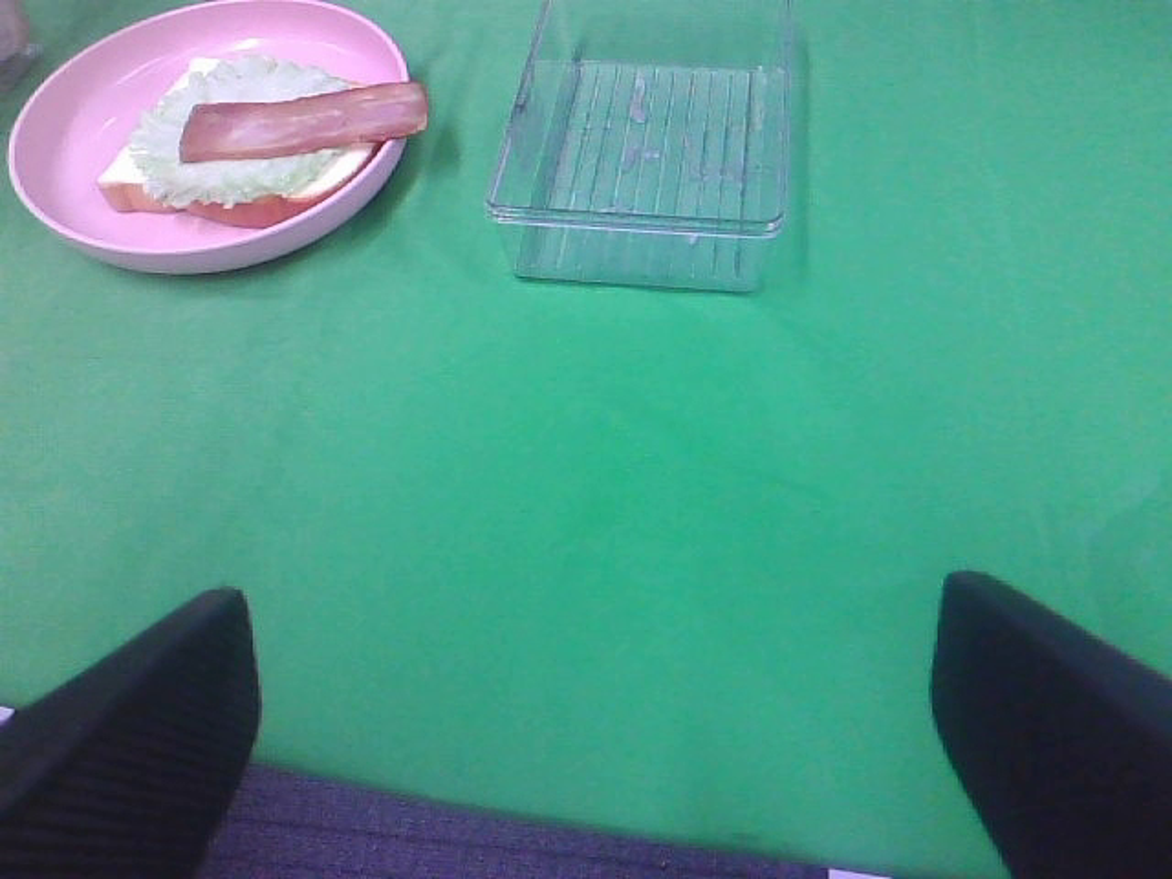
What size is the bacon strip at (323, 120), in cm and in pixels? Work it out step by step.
True size ≈ 11.7 cm
Edge pixels: (181, 137), (427, 109)
Apparent size = √((427 - 181)² + (137 - 109)²) = 248 px
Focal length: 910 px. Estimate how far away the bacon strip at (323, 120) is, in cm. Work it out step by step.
Distance = focal length · true size / apparent size = 910 · 11.7 / 248 = 42.9 cm
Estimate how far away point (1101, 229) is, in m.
0.42
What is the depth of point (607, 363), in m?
0.40
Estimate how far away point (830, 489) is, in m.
0.36
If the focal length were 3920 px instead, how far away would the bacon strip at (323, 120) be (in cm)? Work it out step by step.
Distance = focal length · true size / apparent size = 3920 · 11.7 / 248 = 184.9 cm
